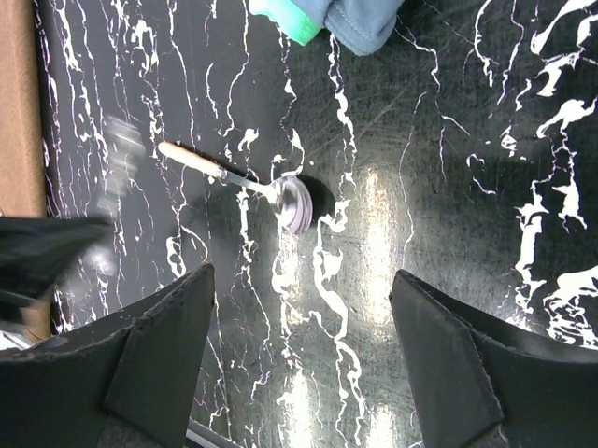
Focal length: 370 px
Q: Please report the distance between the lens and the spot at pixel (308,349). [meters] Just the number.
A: 0.275
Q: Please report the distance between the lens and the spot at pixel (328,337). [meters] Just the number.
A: 0.262
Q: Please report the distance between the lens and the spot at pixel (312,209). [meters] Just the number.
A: 0.241
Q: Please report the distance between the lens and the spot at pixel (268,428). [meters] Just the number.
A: 0.321
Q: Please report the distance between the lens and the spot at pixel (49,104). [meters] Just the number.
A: 0.433
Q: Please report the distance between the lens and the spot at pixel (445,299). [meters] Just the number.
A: 0.107
